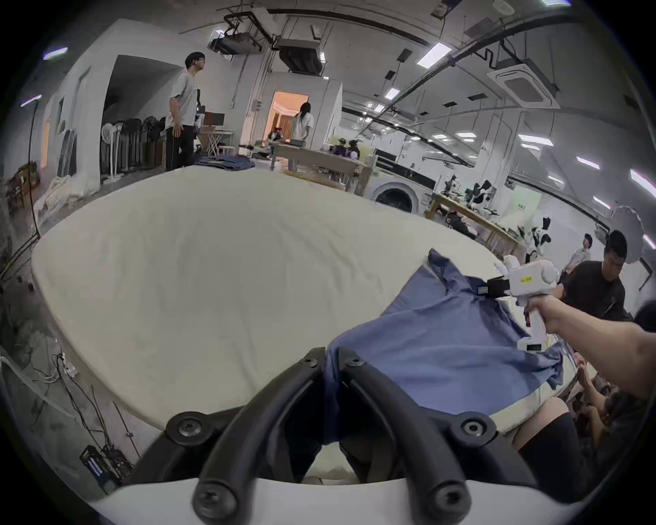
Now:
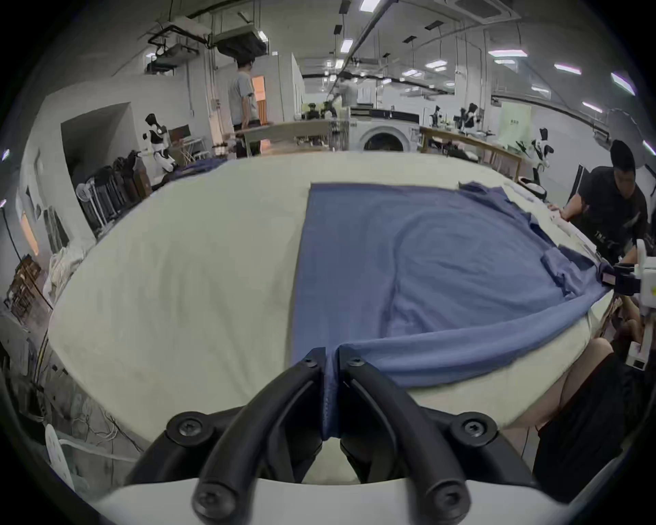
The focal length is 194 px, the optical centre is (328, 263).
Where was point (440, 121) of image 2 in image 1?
[452, 190]
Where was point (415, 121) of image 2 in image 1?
[431, 187]
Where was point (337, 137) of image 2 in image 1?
[354, 180]
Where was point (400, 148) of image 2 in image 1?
[409, 207]
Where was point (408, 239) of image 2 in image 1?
[399, 292]
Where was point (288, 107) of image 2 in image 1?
[319, 134]
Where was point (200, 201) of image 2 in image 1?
[223, 196]
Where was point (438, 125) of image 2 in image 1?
[449, 194]
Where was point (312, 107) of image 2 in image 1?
[341, 142]
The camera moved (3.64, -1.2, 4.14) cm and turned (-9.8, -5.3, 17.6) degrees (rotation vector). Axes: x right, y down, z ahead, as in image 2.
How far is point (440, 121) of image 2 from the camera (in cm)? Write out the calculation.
Same point in image 1: (452, 190)
Lens distortion: too large to triangulate
Depth by eye ≈ 447.5 cm
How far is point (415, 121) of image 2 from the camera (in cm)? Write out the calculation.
Same point in image 1: (431, 187)
Lens distortion: too large to triangulate
Depth by eye ≈ 117.9 cm
